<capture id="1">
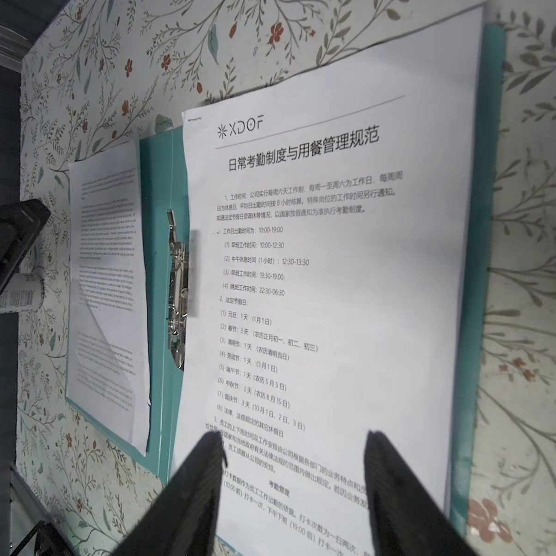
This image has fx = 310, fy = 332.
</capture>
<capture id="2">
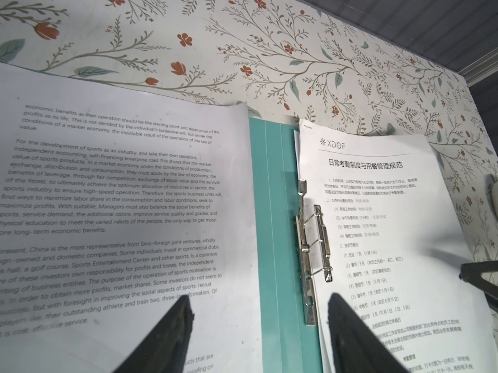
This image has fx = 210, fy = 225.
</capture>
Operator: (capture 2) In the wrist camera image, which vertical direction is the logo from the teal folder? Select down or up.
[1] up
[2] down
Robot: 1
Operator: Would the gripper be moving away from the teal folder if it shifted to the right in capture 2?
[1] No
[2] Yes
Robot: 1
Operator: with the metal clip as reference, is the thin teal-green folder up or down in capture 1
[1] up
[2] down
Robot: 1
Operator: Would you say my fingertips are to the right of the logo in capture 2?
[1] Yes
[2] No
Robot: 2
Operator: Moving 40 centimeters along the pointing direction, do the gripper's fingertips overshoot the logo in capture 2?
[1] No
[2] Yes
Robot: 2
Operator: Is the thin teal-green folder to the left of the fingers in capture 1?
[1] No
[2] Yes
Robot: 2
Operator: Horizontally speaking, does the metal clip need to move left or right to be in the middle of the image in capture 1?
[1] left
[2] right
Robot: 2
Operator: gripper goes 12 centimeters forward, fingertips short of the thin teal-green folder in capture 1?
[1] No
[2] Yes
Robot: 2
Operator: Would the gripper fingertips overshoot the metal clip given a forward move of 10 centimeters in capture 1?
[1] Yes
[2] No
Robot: 2
